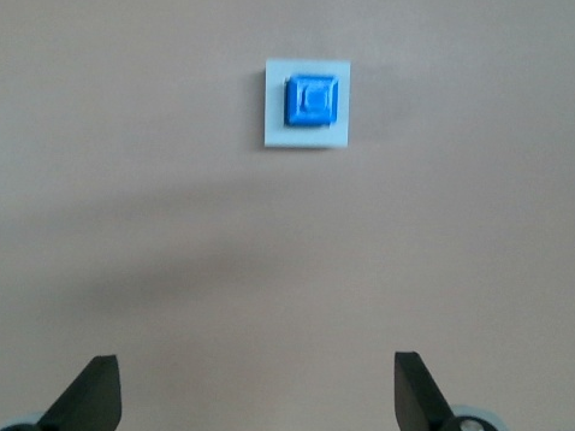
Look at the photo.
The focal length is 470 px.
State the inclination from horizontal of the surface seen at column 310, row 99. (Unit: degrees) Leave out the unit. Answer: 1
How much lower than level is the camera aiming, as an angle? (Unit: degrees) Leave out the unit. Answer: 79
